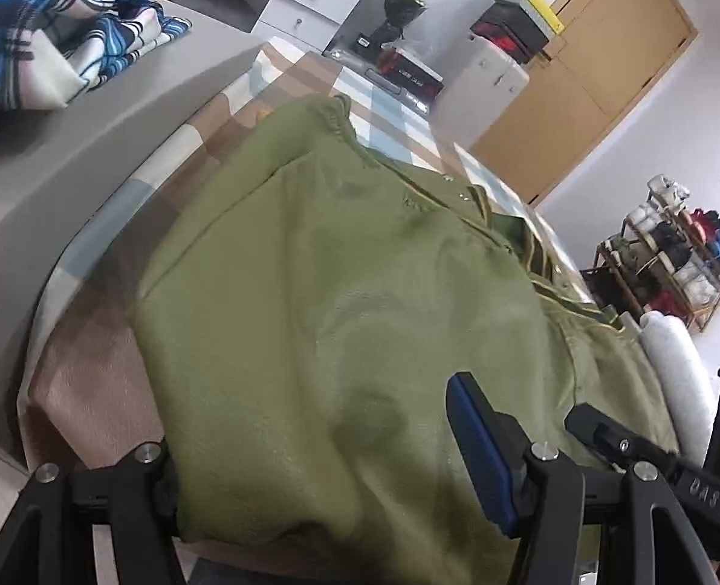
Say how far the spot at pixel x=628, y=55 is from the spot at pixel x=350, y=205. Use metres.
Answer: 2.530 m
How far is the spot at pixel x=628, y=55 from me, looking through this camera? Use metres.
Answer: 1.492 m
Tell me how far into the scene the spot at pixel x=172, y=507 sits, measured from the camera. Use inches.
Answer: 2.5 in
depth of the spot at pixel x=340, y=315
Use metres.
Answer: 0.153 m
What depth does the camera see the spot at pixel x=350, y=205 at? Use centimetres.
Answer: 20.7 cm
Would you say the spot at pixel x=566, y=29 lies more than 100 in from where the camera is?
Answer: No
